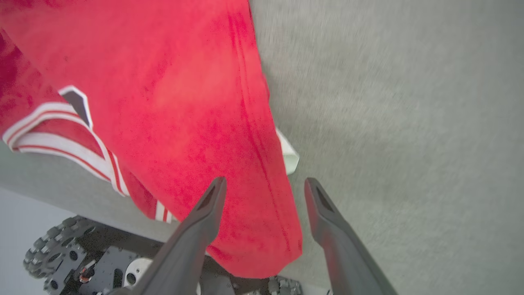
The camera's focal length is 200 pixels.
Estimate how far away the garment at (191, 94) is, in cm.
17.1
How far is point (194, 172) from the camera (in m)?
0.167
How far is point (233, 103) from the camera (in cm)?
15.8
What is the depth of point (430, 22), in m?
0.150
